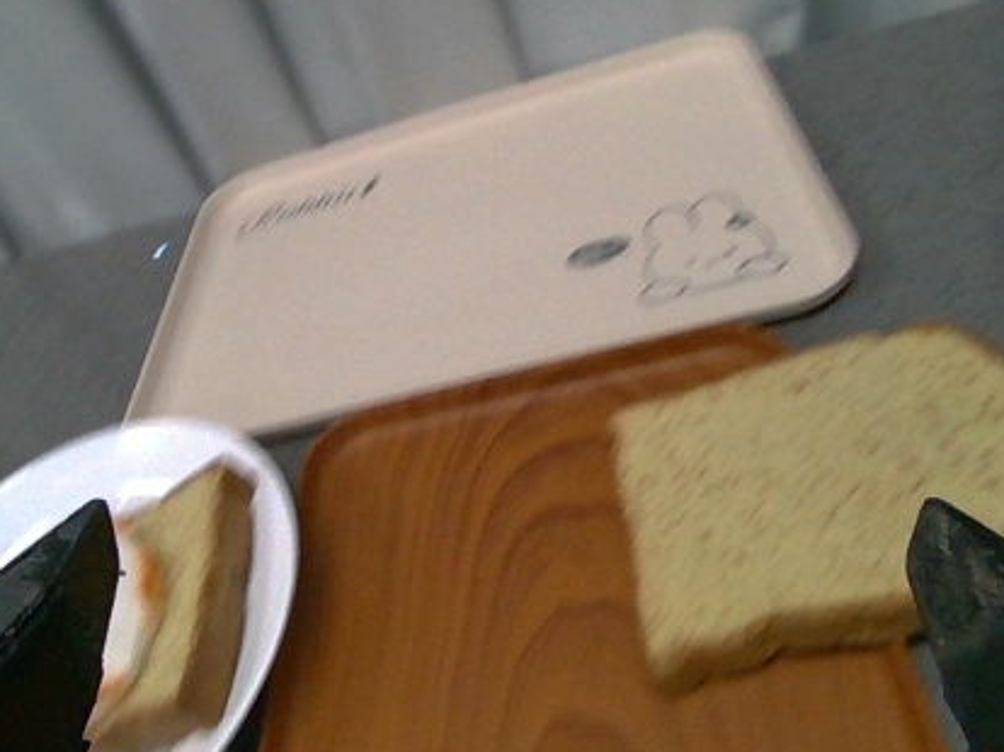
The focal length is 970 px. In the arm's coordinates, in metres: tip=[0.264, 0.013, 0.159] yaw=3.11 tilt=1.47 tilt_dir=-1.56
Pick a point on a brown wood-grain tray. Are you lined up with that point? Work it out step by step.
Brown wood-grain tray: at (469, 721)
Going straight down, the gripper lands: below the image
Offset right in the image ≈ -0.077 m
Offset up in the image ≈ 0.118 m
Image right, in the arm's axes = (cos(yaw), sin(yaw)) = (cos(3.11), sin(3.11)) = (-1.000, 0.032)
Image up, in the arm's axes = (-sin(yaw), cos(yaw)) = (-0.032, -1.000)
Move = offset right × image right + offset up × image up = -0.077 × (-1.000, 0.032) + 0.118 × (-0.032, -1.000) = (0.073, -0.120) m
Goal = tip + move = (0.264, 0.013) + (0.073, -0.120) = (0.337, -0.107) m
Distance to move = √(0.073² + (-0.120)²) = 0.140 m
Lined up (within 0.02 m)? 0.140 ≥ 0.02, so no
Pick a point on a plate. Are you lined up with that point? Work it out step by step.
Plate: at (124, 464)
Going straight down, the gripper lands: below the image
Offset right in the image ≈ -0.234 m
Offset up in the image ≈ 0.263 m
Image right, in the arm's axes = (cos(yaw), sin(yaw)) = (cos(3.11), sin(3.11)) = (-1.000, 0.032)
Image up, in the arm's axes = (-sin(yaw), cos(yaw)) = (-0.032, -1.000)
Move = offset right × image right + offset up × image up = -0.234 × (-1.000, 0.032) + 0.263 × (-0.032, -1.000) = (0.226, -0.270) m
Goal = tip + move = (0.264, 0.013) + (0.226, -0.270) = (0.490, -0.257) m
Distance to move = √(0.226² + (-0.270)²) = 0.352 m
Lined up (within 0.02 m)? 0.352 ≥ 0.02, so no
